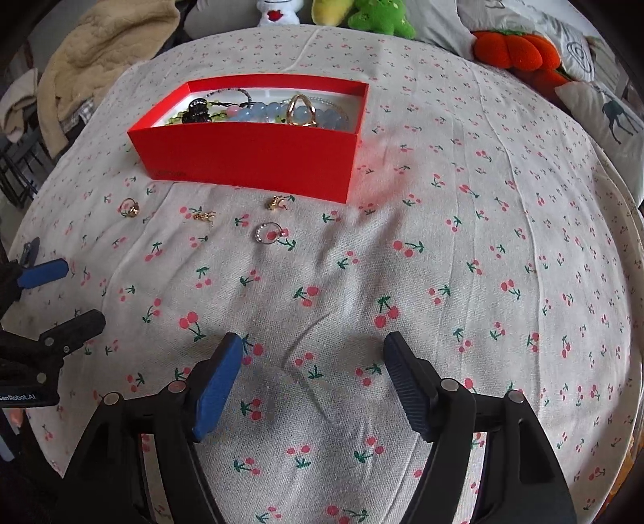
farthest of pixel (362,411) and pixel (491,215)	pixel (491,215)
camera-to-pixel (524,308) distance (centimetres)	12
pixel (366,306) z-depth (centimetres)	13
